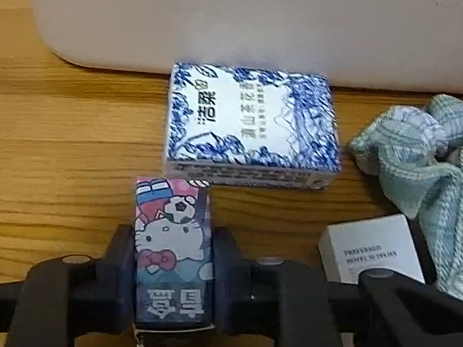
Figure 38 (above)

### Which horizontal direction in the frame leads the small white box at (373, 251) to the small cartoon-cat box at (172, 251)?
left

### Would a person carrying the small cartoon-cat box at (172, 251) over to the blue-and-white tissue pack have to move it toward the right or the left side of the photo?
right

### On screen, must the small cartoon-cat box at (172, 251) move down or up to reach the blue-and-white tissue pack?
up

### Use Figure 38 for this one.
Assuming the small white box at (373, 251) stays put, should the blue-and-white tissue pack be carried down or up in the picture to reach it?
down

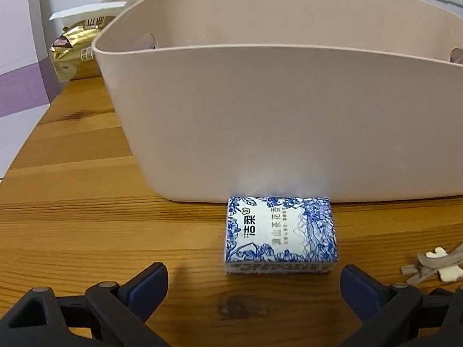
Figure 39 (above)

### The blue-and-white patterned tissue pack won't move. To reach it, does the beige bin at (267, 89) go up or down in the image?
down

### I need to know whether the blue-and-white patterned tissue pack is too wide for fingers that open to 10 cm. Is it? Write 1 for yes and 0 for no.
0

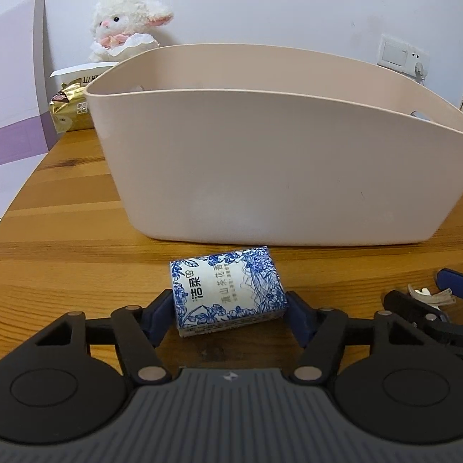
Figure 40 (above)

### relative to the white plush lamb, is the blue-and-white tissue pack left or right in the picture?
right

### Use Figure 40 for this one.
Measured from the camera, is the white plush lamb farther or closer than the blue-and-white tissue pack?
farther

